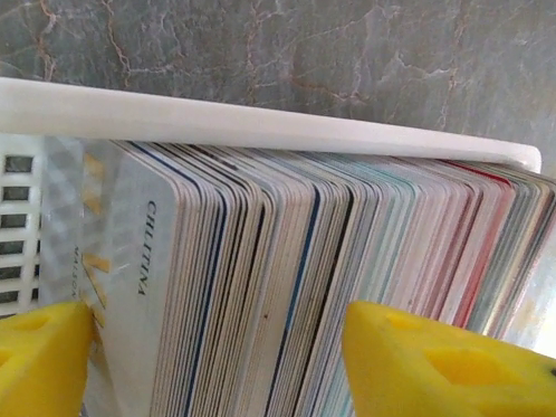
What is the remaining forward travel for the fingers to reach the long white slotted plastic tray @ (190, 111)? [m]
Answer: 0.006 m.
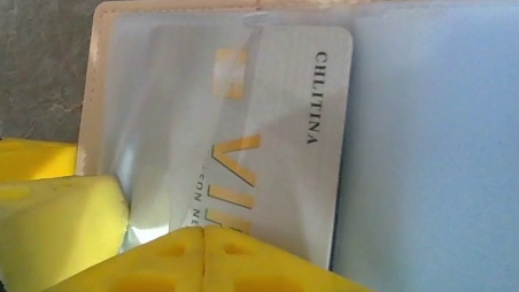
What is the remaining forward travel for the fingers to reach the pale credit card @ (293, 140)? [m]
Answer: 0.007 m.
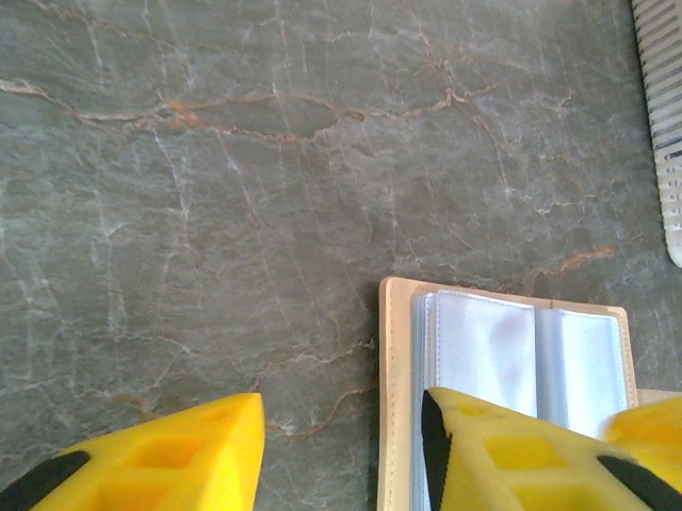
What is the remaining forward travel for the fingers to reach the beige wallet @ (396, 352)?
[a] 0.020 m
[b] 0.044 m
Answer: b
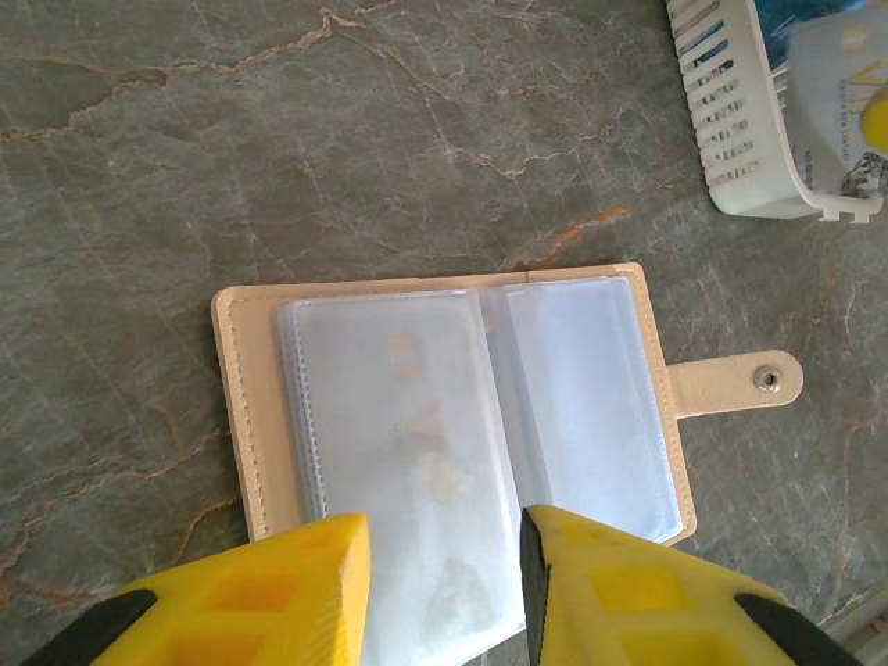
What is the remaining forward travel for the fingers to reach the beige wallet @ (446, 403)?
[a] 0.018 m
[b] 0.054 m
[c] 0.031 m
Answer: b
